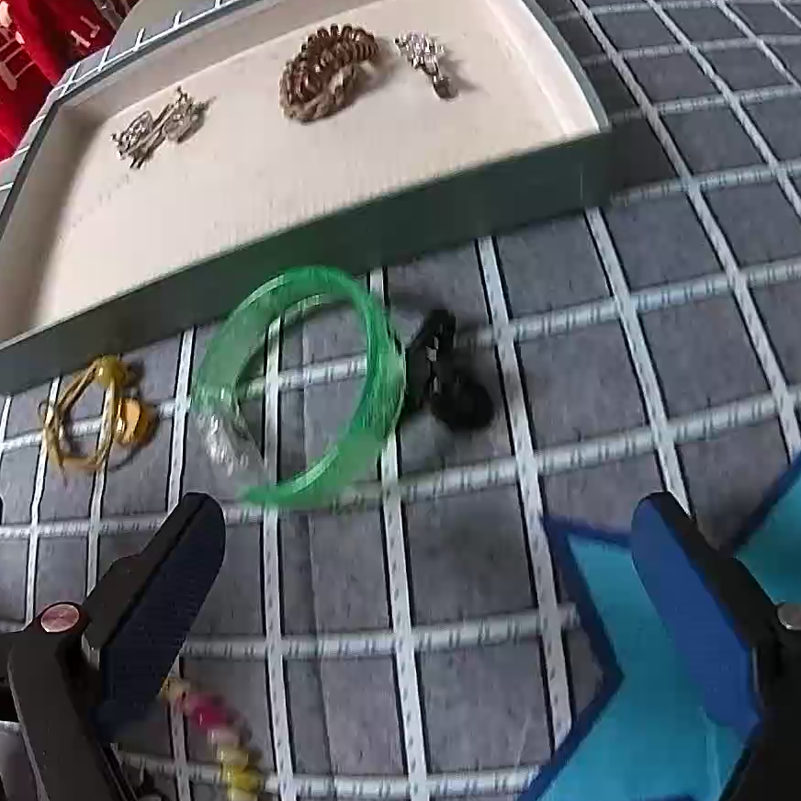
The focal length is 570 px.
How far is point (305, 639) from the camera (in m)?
0.14
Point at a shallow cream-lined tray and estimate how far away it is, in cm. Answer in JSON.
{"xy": [106, 254], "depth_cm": 24.3}
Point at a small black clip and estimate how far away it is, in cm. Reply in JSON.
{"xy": [442, 387], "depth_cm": 15.6}
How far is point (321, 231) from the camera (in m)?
0.17
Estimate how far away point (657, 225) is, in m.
0.18
